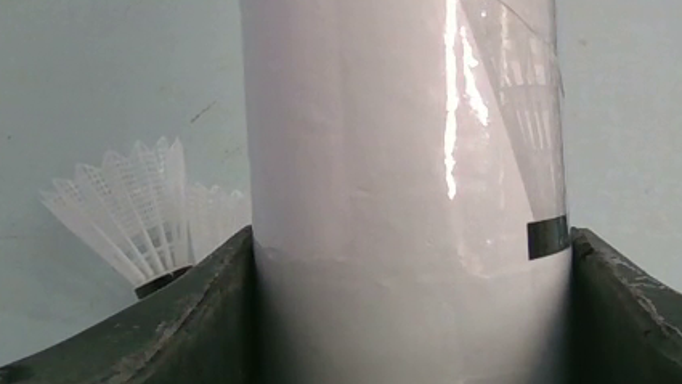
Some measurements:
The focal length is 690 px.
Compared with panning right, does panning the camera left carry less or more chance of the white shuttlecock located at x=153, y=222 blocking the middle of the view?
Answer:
more
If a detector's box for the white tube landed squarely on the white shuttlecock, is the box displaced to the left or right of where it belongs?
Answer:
left
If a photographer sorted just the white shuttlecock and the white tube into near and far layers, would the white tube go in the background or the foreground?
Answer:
the foreground
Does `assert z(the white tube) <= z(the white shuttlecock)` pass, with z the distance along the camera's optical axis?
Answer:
yes
